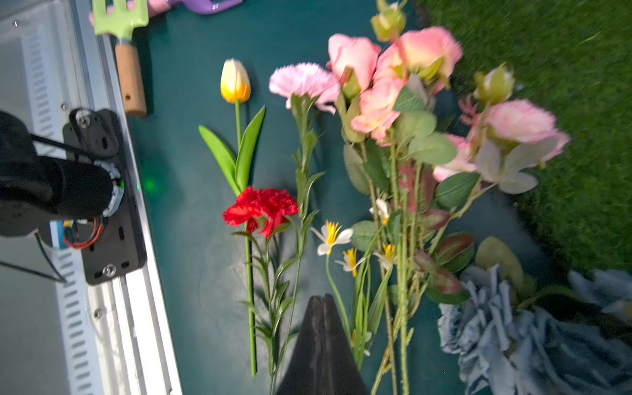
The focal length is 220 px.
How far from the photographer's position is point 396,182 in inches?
8.23

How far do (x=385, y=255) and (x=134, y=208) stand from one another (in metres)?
0.30

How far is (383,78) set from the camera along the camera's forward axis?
0.20 meters

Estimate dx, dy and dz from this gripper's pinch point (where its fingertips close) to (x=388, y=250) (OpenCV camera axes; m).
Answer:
(0.073, 0.007, 0.126)

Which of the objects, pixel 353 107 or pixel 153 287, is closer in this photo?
pixel 353 107

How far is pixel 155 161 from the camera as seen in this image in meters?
0.29

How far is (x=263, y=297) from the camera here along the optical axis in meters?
0.25

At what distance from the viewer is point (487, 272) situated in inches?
8.61

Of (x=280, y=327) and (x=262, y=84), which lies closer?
(x=280, y=327)

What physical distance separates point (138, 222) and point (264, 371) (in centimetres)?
22.5

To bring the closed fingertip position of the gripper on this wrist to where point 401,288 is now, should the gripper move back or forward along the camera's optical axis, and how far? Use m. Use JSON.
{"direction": "forward", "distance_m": 0.115}

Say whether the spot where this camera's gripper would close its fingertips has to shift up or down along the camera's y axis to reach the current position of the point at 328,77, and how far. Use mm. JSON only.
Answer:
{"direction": "up", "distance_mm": 151}

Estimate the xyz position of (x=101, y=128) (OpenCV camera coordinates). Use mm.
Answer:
(-273, -71, 282)

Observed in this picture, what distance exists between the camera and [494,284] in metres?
0.21

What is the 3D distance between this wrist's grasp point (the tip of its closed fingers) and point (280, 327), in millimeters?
184

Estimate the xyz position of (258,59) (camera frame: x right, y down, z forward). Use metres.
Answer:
(-0.075, -0.158, 0.290)

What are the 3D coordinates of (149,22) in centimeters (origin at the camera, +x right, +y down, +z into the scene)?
(-23.7, -22.0, 31.4)

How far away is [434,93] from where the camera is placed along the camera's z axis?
8.10 inches

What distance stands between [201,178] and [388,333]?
27.2 cm

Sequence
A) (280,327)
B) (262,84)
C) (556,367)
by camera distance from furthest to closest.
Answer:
(262,84) → (280,327) → (556,367)

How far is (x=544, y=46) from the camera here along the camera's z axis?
0.810 feet

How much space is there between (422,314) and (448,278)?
2.31 inches

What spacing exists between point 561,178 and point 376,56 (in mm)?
227

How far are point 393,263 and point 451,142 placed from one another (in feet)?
0.39

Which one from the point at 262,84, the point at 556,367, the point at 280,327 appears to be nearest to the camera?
the point at 556,367

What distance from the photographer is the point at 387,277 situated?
0.23m

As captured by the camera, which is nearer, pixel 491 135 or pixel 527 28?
pixel 491 135
